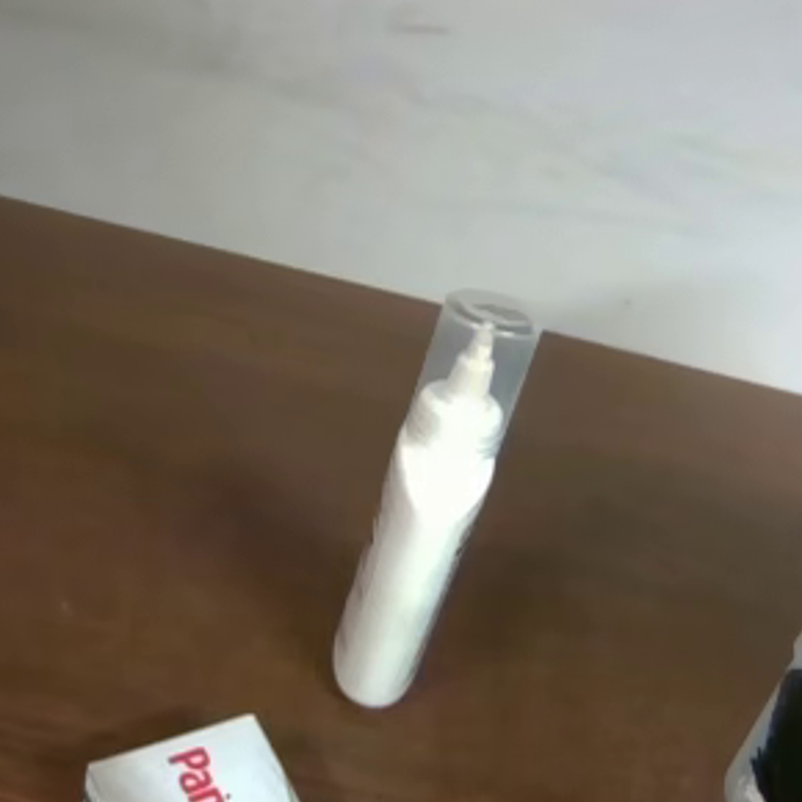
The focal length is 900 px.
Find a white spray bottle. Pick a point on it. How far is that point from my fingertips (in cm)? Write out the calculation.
Where the fingertips would meet: pixel (332, 723), depth ≈ 9.5 cm
White spray bottle: pixel (488, 336), depth ≈ 25.6 cm
Ahead = object depth - fingertip depth = 25.6 - 9.5 = 16.1 cm
Right of the fingertips ≈ 4.2 cm
Down from the fingertips ≈ -5.3 cm
Distance = √(ahead² + right² + down²) = √(16.1² + 4.2² + (-5.3)²) = 17.5 cm
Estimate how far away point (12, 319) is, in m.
0.49
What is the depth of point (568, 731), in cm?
32.1
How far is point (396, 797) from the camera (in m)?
0.28
